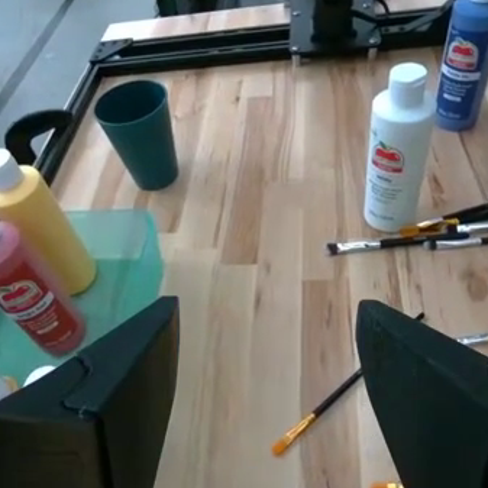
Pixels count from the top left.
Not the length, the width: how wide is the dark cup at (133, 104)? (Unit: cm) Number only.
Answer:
6.5
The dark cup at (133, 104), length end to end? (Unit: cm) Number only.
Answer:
11.9
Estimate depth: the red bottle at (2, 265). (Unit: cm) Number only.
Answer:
33.2
